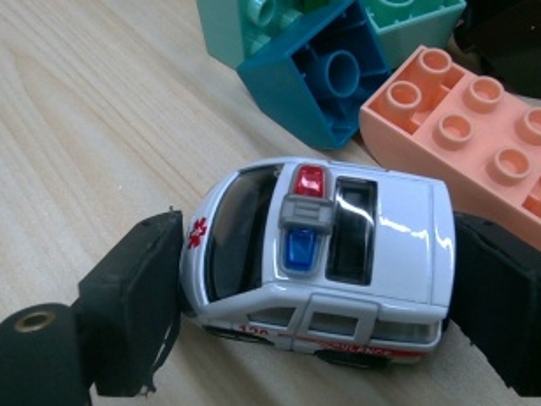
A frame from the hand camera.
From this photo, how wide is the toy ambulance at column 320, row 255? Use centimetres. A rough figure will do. 6 cm
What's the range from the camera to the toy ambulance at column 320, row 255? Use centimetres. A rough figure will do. 7 cm
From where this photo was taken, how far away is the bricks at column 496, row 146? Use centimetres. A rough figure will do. 10 cm
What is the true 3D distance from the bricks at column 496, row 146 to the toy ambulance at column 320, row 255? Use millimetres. 62 mm
